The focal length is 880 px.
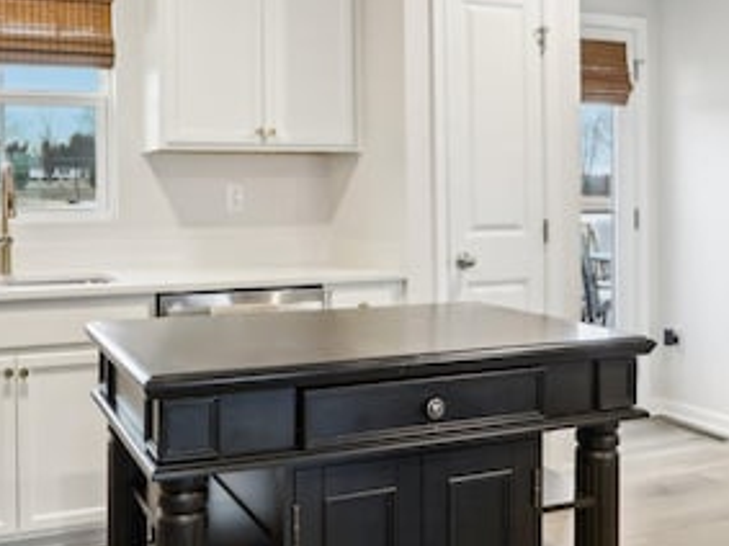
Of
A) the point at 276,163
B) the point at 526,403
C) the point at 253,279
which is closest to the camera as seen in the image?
the point at 526,403

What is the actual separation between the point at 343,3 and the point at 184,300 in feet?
4.84

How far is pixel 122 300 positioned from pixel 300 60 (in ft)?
4.20

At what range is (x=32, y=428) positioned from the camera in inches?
114

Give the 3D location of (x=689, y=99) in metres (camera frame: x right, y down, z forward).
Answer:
(1.73, -0.95, 4.83)

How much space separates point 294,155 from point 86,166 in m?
0.94

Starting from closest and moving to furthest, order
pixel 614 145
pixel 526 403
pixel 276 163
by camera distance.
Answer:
pixel 526 403
pixel 276 163
pixel 614 145

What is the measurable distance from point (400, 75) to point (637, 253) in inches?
85.4

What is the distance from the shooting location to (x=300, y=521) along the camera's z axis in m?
1.63

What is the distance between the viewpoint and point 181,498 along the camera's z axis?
149cm

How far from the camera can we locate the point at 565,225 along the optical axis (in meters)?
3.87

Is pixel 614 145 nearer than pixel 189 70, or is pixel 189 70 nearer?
pixel 189 70

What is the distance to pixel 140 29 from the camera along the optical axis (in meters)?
3.55

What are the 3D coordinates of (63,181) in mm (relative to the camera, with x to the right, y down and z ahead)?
(-1257, -381, 3524)

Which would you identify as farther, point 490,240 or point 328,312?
point 490,240

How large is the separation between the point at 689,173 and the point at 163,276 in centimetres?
300

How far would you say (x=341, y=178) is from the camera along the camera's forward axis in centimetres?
394

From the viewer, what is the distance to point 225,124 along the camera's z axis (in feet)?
11.3

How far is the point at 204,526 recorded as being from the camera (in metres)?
1.53

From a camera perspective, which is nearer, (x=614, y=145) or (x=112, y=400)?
(x=112, y=400)

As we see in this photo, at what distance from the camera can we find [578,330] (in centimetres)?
193

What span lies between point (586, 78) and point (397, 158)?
67.1 inches

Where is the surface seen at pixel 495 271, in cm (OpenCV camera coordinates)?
(53, -2, 370)
